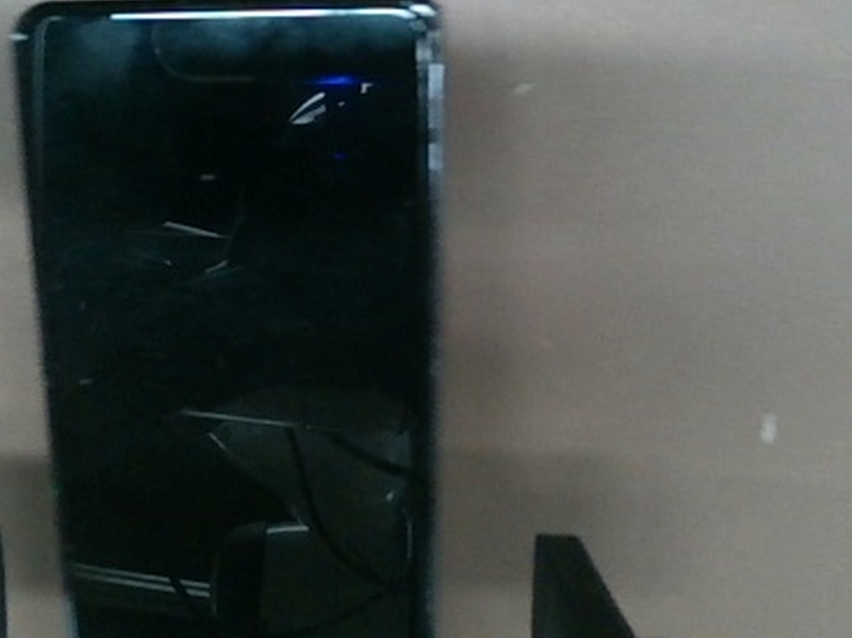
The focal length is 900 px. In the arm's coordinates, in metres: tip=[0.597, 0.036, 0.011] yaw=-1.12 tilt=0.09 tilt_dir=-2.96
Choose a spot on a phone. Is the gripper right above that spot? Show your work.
Phone: at (233, 152)
Spot straight below the gripper: (277, 555)
Error right in the image ~ -0.005 m
Error up in the image ~ 0.074 m
Image right, in the arm's axes = (cos(yaw), sin(yaw)) = (cos(-1.12), sin(-1.12)) = (0.436, -0.900)
Image up, in the arm's axes = (-sin(yaw), cos(yaw)) = (0.900, 0.436)
Move = error right * image right + error up * image up = -0.005 * (0.436, -0.900) + 0.074 * (0.900, 0.436) = (0.064, 0.037) m
Target = tip + move = (0.597, 0.036) + (0.064, 0.037) = (0.661, 0.073) m
Length of the move = sqrt(0.064**2 + 0.037**2) = 0.074 m
Lined up (within 0.02 m)? 0.074 >= 0.02, so no
